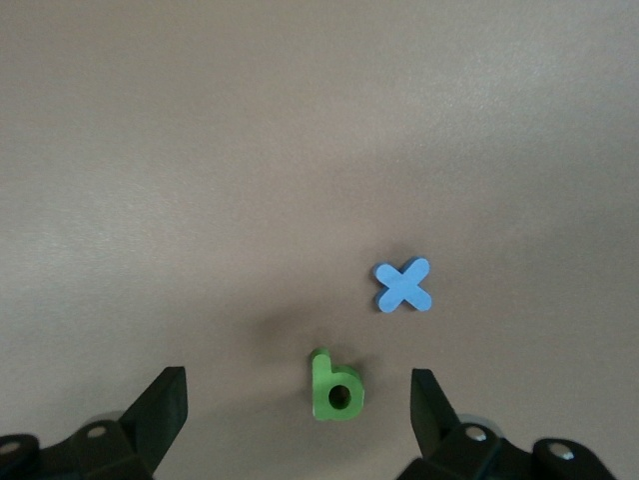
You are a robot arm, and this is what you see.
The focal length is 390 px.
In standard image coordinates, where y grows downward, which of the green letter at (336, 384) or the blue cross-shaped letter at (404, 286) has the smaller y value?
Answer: the blue cross-shaped letter
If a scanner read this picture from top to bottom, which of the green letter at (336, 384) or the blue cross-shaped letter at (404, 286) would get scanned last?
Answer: the green letter
